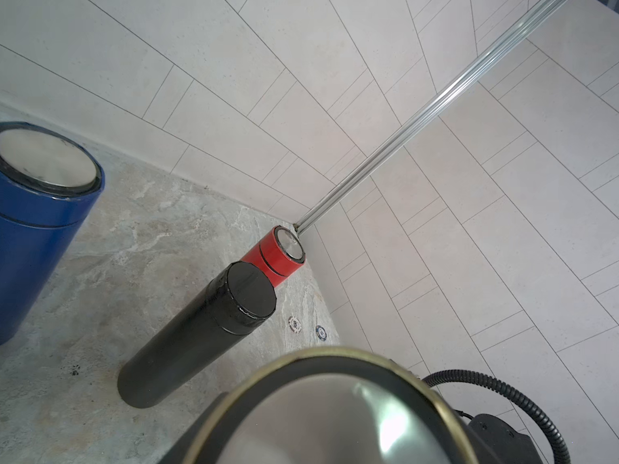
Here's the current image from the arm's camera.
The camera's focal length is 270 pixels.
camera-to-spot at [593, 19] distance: 603 mm
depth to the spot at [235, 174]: 725 mm
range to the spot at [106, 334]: 360 mm
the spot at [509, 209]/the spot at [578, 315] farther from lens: the spot at [509, 209]
